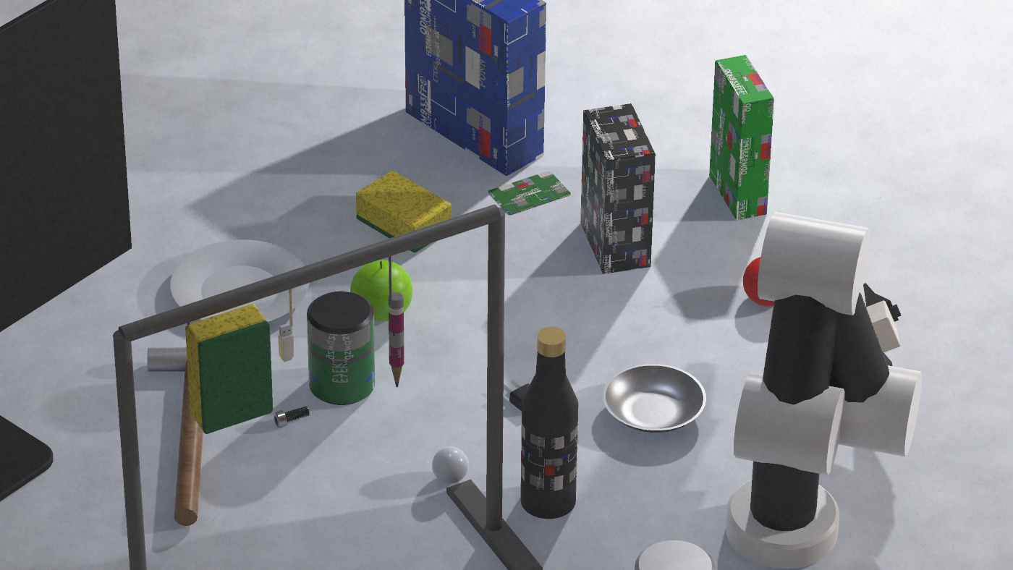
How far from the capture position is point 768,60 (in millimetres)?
4805

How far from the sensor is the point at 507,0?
14.787 feet

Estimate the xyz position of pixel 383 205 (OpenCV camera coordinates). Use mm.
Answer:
(-145, -94, 4500)

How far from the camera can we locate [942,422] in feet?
13.989

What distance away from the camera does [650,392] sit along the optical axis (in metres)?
4.293

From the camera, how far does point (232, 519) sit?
4129mm

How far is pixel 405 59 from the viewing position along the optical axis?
15.294 feet

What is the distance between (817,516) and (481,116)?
2.521 ft

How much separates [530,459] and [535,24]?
0.647m

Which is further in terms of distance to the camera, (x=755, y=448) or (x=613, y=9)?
(x=613, y=9)

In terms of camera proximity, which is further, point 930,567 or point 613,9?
point 613,9

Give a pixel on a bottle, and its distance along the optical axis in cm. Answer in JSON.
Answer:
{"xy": [549, 432], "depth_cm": 405.6}

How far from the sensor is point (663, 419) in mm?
4256

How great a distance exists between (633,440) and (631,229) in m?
0.308

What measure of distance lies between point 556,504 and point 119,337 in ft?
2.096

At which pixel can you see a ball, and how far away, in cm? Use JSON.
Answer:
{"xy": [450, 465], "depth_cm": 415.0}

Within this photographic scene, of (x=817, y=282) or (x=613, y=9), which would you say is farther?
(x=613, y=9)

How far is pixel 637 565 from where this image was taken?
4027mm

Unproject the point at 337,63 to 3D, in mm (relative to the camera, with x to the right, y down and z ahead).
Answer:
(-211, -277, 4793)
